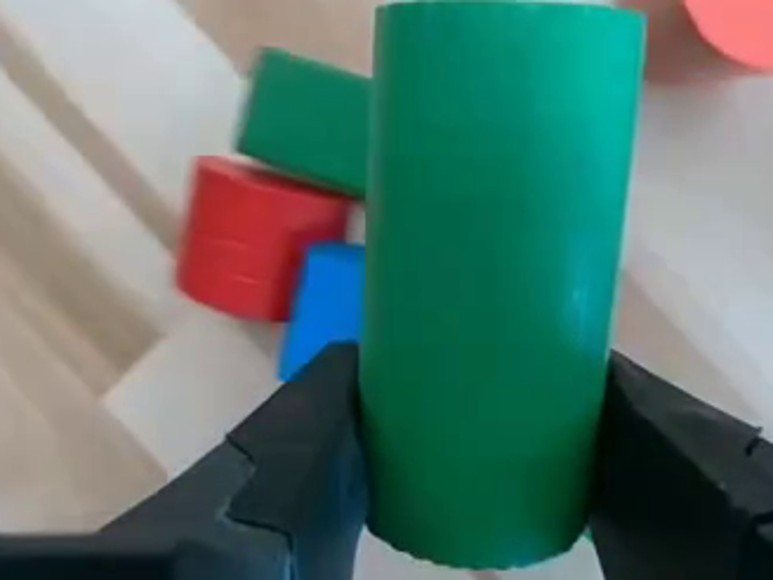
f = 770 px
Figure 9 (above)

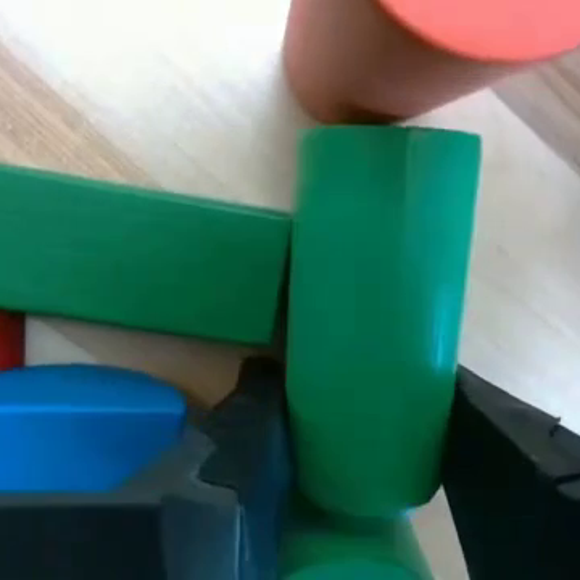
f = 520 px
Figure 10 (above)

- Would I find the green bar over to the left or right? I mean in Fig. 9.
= right
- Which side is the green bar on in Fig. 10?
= left
